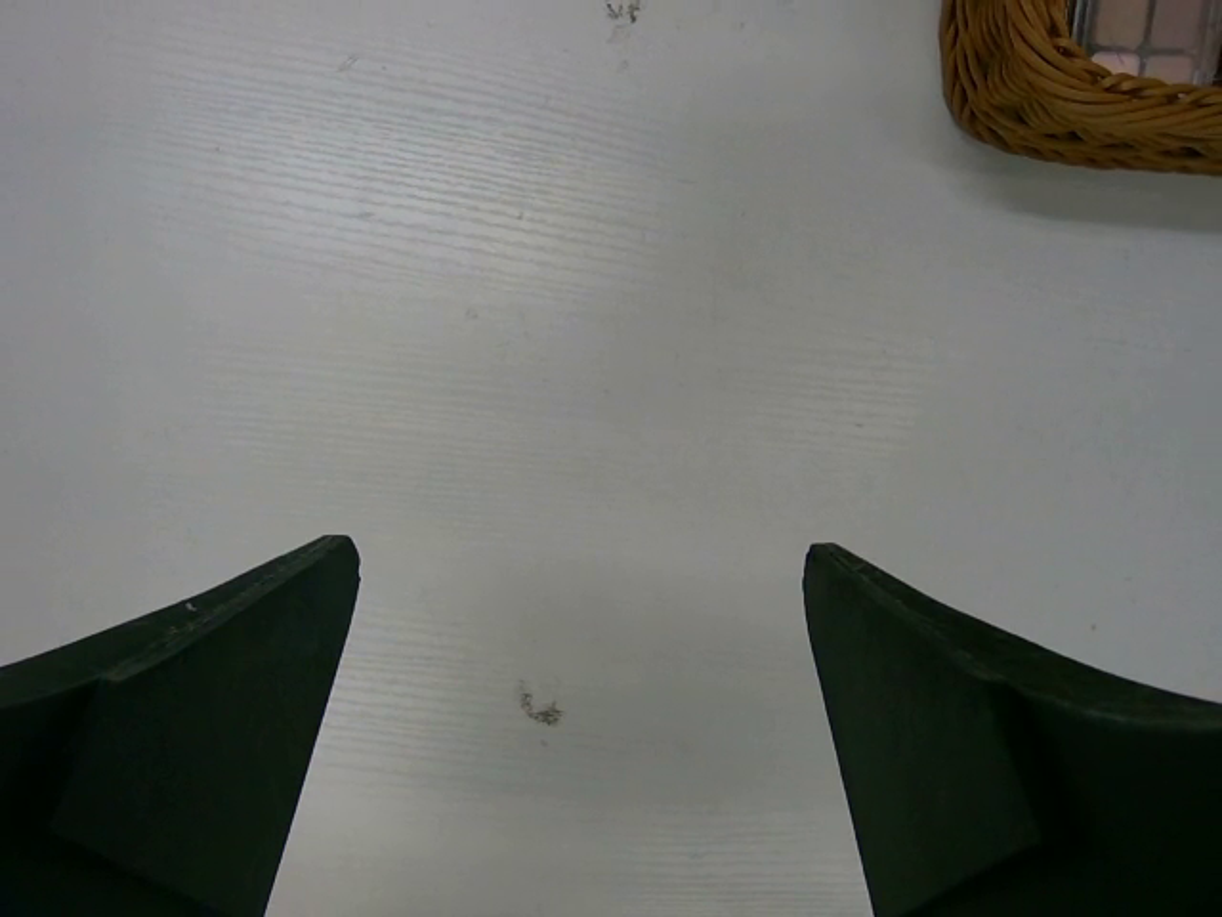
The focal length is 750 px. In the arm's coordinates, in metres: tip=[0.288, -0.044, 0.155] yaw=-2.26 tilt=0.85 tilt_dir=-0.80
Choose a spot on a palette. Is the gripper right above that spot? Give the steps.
Palette: pixel (1165, 39)
Spot straight below the gripper: (545, 499)
Error right in the picture ~ 0.220 m
Error up in the picture ~ 0.168 m
Picture right, in the arm's axes = (cos(yaw), sin(yaw)) = (cos(-2.26), sin(-2.26)) = (-0.636, -0.772)
Picture up, in the arm's axes = (-sin(yaw), cos(yaw)) = (0.772, -0.636)
Move = error right * picture right + error up * picture up = 0.220 * (-0.636, -0.772) + 0.168 * (0.772, -0.636) = (-0.010, -0.277) m
Target = tip + move = (0.288, -0.044) + (-0.010, -0.277) = (0.278, -0.321) m
Length of the move = sqrt((-0.010)**2 + (-0.277)**2) = 0.277 m
Lined up (within 0.02 m)? 0.277 >= 0.02, so no
